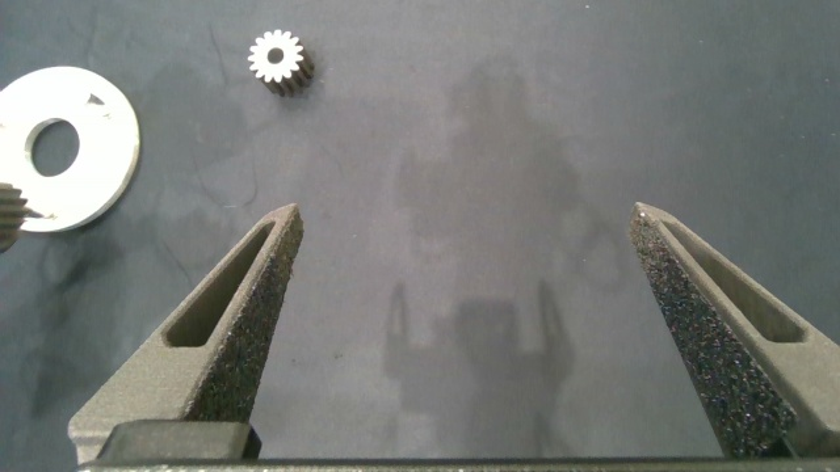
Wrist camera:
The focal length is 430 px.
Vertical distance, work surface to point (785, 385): 23.4 centimeters
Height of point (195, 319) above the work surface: 22.9 centimeters
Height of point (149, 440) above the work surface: 24.9 centimeters
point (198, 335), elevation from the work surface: 22.8 centimeters
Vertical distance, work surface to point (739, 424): 22.3 centimeters
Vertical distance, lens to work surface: 31.1 centimeters
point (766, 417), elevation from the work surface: 22.9 centimeters
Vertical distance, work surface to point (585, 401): 0.0 centimeters
